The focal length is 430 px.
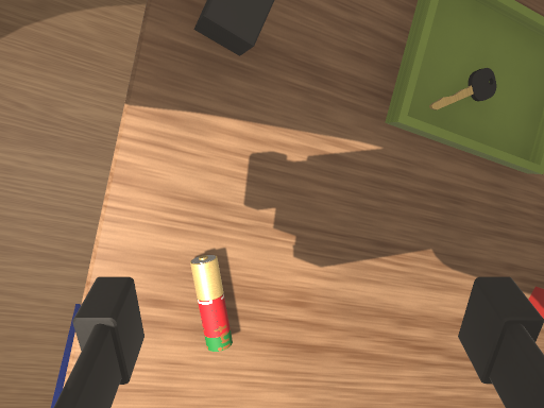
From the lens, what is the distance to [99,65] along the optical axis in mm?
1018

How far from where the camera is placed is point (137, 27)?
1.04 m

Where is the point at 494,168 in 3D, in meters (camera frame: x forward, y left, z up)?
(0.294, -0.154, 0.025)

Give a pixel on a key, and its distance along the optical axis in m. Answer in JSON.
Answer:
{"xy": [474, 89], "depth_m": 0.272}

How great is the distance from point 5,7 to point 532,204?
3.574 feet

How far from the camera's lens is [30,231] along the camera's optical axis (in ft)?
3.33

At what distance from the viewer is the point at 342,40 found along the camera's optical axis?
0.24 metres

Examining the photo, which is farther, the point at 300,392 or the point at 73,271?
the point at 73,271

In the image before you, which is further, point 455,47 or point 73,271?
point 73,271

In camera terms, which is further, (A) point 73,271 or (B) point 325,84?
(A) point 73,271

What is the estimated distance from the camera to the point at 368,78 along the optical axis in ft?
0.82

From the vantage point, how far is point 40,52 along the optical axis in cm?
97.3

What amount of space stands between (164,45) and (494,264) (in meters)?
0.26

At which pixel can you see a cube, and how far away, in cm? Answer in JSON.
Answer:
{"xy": [234, 22], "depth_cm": 19.4}

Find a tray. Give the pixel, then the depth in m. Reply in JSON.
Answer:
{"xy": [451, 67], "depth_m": 0.267}

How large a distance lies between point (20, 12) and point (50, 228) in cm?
49.5

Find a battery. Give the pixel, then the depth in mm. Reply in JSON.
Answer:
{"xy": [211, 302], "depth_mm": 221}

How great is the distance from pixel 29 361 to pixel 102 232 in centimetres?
105.4

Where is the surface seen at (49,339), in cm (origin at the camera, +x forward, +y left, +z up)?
(106.0, 55.4, -33.7)

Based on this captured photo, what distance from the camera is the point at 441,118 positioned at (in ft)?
0.89

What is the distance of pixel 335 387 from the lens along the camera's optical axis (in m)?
0.27
